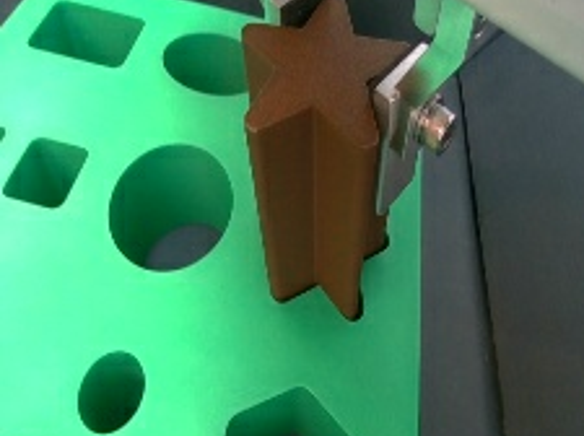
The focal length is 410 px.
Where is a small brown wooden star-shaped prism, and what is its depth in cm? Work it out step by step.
Pixel: (312, 133)
Edge pixels: (251, 145), (377, 159)
Span in pixels = √((377 - 251)² + (159 - 145)²) = 127 px
Real span ≈ 3.6 cm
Distance from the camera = focal length · real span / span in pixels = 410 · 3.6 / 127 = 11.6 cm
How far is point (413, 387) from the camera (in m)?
0.154
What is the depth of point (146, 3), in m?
0.238
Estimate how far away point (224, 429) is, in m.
0.140
